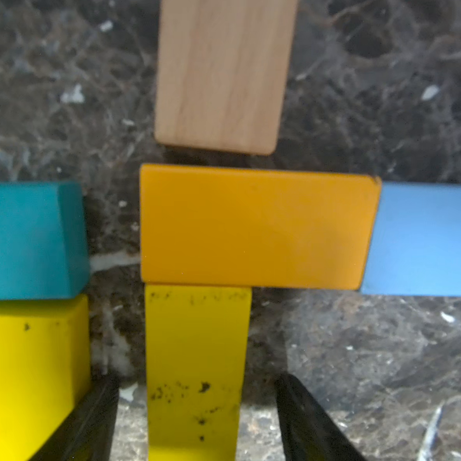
(1) How far off is the yellow block at (197, 337) from the hand's fingertips?
(A) 16 mm
(B) 30 mm
Solution: B
